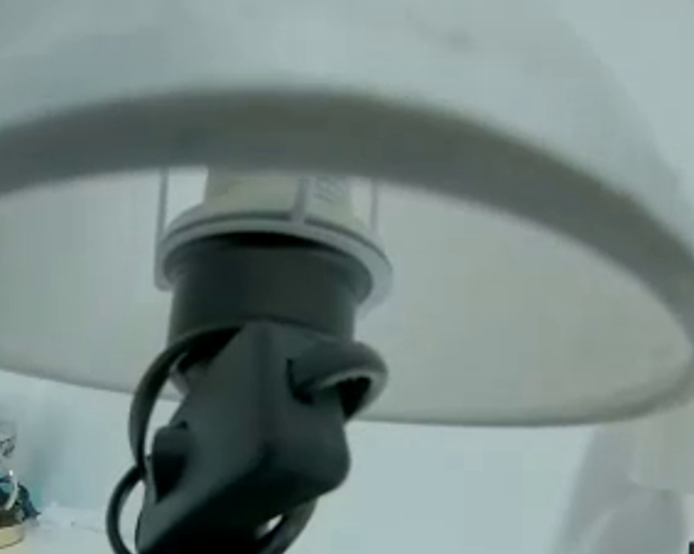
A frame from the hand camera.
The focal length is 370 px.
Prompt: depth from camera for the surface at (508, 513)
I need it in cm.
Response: 43.6

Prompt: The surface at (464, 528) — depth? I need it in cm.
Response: 42.9

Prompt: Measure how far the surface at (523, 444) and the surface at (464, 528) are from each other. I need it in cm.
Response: 13.4

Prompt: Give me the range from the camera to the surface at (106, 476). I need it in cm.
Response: 46.3

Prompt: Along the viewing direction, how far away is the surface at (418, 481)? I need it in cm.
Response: 45.7

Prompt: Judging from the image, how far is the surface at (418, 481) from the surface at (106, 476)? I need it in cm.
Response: 50.4

